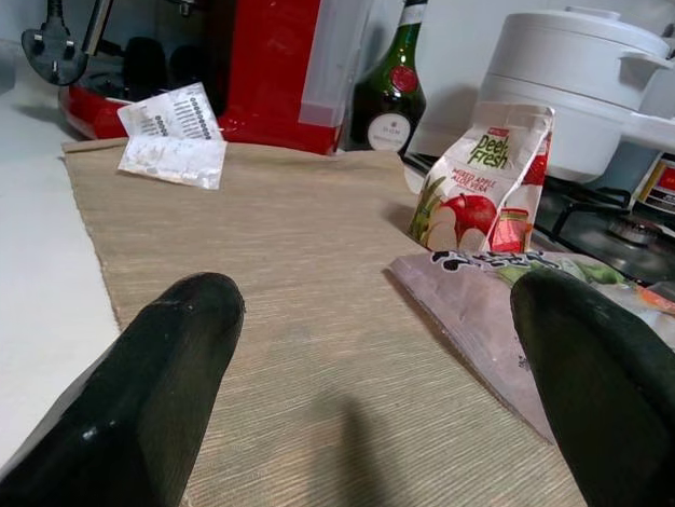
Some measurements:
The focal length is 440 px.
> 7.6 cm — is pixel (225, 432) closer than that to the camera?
No
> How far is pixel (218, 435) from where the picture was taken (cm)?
13.2
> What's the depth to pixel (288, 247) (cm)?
26.8
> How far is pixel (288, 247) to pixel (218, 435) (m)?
0.148
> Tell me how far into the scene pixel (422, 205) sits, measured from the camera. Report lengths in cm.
32.8
